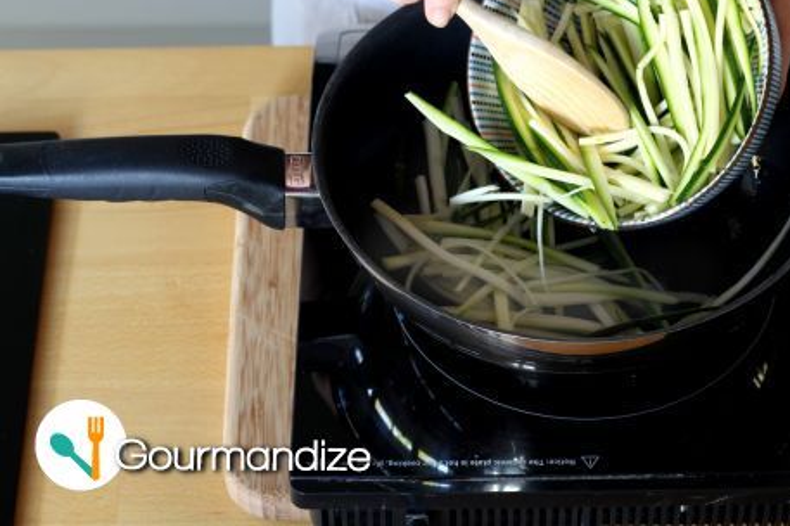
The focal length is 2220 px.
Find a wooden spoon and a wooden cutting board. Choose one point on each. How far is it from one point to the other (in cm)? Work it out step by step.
Wooden spoon: pixel (547, 73), depth ≈ 109.6 cm
Wooden cutting board: pixel (282, 300), depth ≈ 115.8 cm
Gap across the image ≈ 18.0 cm
Depth gap = 115.8 - 109.6 = 6.2 cm
Straight-line distance = √(gap across the image² + depth gap²) = √(18.0² + 6.2²) = 19.0 cm
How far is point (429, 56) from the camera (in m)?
1.165
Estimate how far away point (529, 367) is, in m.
1.075
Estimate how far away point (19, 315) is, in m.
1.159
